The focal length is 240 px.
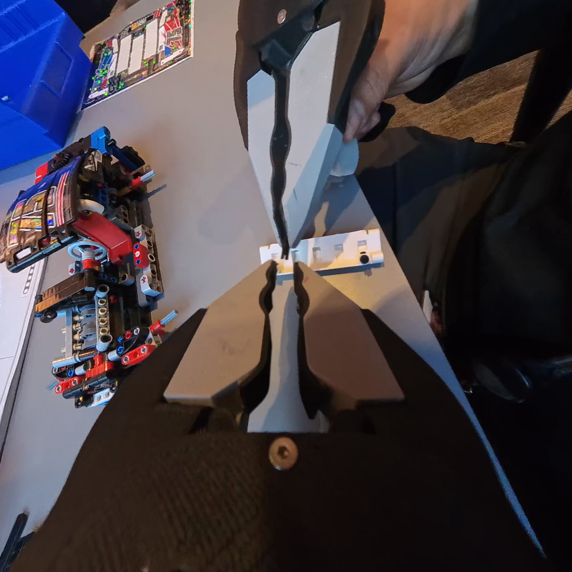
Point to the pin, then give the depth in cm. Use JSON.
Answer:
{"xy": [284, 254], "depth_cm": 15.6}

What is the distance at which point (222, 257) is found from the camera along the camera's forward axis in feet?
0.68

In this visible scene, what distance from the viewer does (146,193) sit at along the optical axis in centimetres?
26.1

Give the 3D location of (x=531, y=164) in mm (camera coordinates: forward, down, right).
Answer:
(158, -80, 162)

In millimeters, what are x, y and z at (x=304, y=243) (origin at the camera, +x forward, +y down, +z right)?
(179, -32, 14)

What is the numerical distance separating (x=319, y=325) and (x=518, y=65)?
1460 mm

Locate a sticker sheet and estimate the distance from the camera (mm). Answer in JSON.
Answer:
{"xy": [142, 52], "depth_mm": 354}

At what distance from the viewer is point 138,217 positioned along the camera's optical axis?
9.47 inches

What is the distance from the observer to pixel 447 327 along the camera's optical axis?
0.21 meters

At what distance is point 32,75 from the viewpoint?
0.41 metres

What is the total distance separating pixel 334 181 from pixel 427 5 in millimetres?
101

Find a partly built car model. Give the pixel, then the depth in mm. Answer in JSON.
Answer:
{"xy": [93, 263], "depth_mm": 181}

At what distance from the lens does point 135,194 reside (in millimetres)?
258

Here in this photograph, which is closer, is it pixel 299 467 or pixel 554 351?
pixel 299 467

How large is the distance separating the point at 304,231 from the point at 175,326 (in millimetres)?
136

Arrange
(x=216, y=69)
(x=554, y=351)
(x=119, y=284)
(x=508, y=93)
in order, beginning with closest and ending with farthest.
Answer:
(x=554, y=351) < (x=119, y=284) < (x=216, y=69) < (x=508, y=93)

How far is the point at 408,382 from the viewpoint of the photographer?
0.07m

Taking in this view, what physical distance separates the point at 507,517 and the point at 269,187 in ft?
0.49

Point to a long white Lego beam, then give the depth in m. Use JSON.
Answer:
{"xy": [340, 247], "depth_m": 0.174}

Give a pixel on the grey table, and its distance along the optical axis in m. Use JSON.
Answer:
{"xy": [201, 139], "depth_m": 0.261}

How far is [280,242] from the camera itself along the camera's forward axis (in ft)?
0.50

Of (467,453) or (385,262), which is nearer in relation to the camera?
(467,453)
